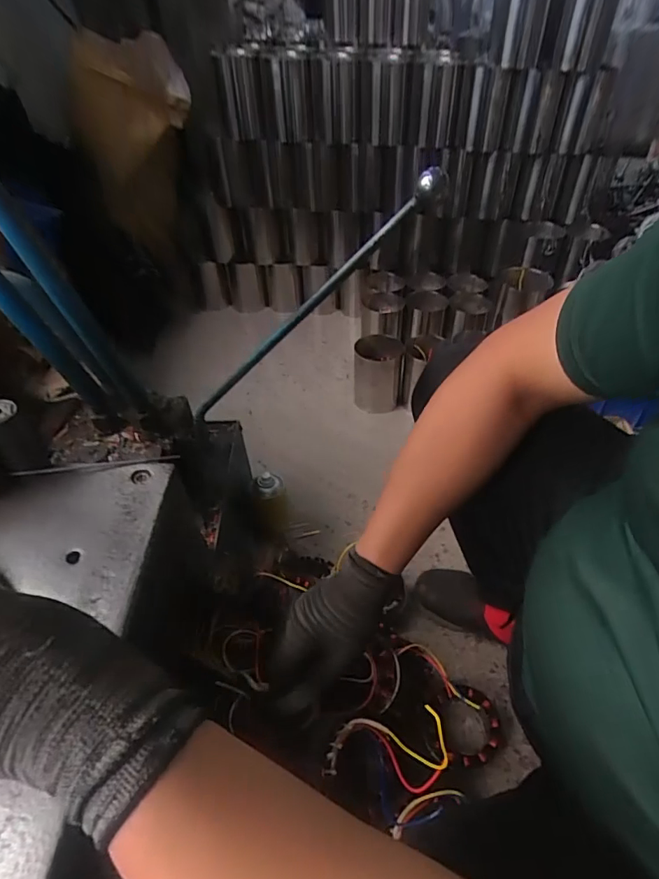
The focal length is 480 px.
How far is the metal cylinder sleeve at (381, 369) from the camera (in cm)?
123.4
